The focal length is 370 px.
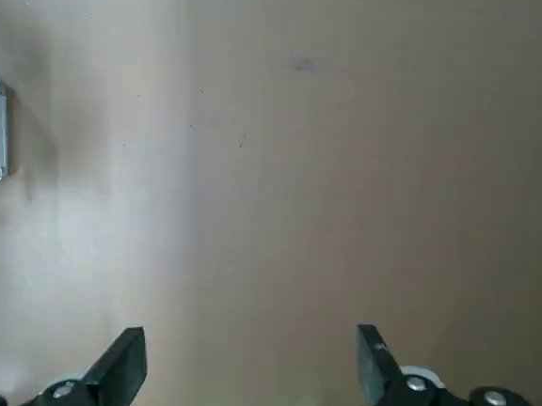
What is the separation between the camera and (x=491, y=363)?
618 mm

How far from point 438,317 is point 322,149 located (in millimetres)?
345

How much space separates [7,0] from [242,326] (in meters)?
0.640

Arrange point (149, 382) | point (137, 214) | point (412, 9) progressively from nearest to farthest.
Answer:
point (412, 9), point (137, 214), point (149, 382)

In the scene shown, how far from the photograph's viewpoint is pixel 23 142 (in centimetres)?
59.9

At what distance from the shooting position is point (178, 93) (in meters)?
0.569

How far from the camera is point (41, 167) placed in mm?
605

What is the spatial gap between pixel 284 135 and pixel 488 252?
380mm

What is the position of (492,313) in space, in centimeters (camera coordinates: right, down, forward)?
(37.1, 18.5, 60.2)

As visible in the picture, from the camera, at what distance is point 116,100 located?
1.893 ft

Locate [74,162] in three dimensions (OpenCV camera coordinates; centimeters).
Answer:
(-32.4, -6.8, 60.0)

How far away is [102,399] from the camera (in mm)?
108

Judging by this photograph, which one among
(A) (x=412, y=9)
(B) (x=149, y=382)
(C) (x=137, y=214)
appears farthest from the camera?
(B) (x=149, y=382)

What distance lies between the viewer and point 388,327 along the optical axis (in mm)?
618

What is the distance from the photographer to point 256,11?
0.540 m

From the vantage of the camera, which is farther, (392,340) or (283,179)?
(392,340)

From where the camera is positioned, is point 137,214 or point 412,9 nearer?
point 412,9

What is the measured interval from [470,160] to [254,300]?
415mm

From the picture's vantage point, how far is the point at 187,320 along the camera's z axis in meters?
0.638

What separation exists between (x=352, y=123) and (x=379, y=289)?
0.913 feet

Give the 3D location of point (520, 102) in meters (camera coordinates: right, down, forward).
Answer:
(0.376, -0.151, 0.540)

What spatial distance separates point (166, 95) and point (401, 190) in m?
0.400

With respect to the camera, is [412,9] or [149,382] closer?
[412,9]
